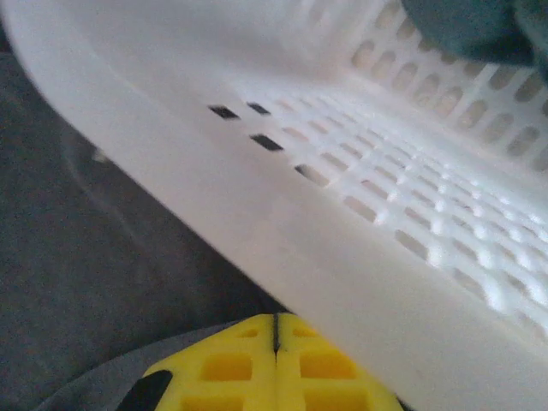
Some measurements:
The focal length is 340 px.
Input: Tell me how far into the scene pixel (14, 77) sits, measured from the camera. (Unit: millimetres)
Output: 210 mm
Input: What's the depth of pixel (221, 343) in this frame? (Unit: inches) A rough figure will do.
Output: 3 in
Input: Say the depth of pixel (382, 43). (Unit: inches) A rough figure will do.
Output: 5 in
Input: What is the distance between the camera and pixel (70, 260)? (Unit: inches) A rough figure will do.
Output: 8 in
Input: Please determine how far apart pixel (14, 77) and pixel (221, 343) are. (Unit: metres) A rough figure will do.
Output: 0.23 m
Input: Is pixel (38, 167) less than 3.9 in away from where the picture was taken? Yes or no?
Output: no
